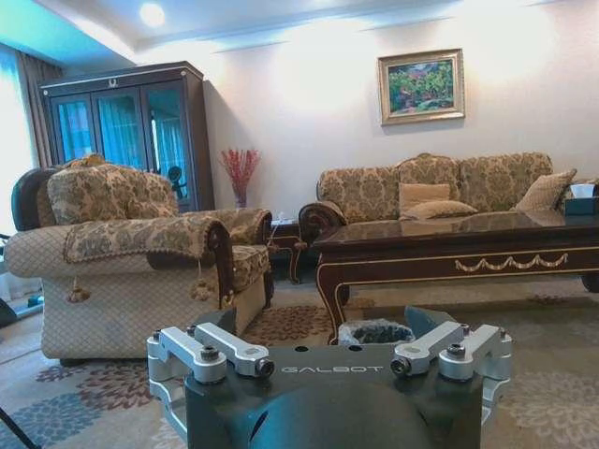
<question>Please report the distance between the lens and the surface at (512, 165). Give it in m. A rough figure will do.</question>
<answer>I'd say 3.29 meters.</answer>
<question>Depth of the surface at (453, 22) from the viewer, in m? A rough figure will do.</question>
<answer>Roughly 3.56 meters.</answer>
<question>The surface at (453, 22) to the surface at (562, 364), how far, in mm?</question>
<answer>Straight line: 3338 millimeters.</answer>
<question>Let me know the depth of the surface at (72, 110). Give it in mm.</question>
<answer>It's about 3791 millimeters away.</answer>
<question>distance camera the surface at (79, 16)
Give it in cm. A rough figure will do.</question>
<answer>About 319 centimeters.</answer>
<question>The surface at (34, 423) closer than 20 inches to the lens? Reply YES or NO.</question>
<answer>NO.</answer>
